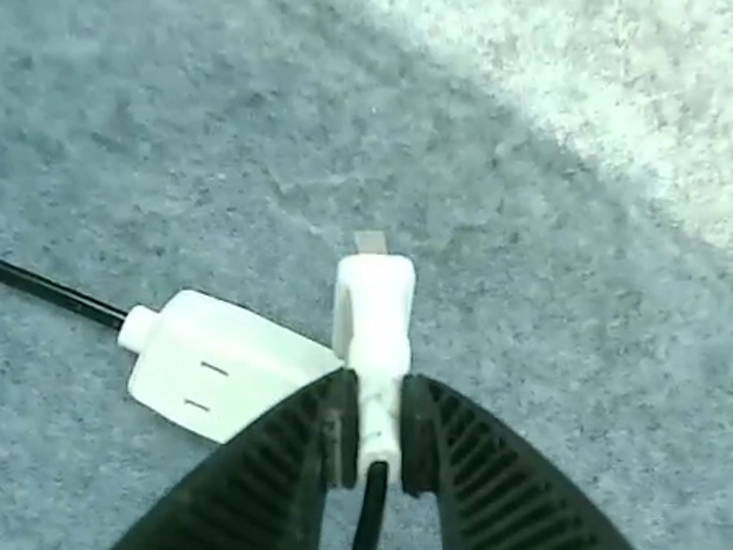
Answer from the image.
The estimated depth of the spot at (x=720, y=12) from the camera is 15.7 cm.
Between the spot at (x=38, y=523) and the spot at (x=252, y=250), the one closer to the camera is the spot at (x=252, y=250).
The distance from the camera to the spot at (x=62, y=217) is 19.0 cm.
The camera is separated from the spot at (x=270, y=291) by 19.3 cm.
The vector from the spot at (x=38, y=523) to the spot at (x=252, y=250) has a length of 10.9 cm.
In this photo, of the spot at (x=479, y=495) and the spot at (x=426, y=307), the more distant one is the spot at (x=426, y=307).
In the real scene, the spot at (x=270, y=291) and the spot at (x=426, y=307) are separated by 4.1 cm, point to point.
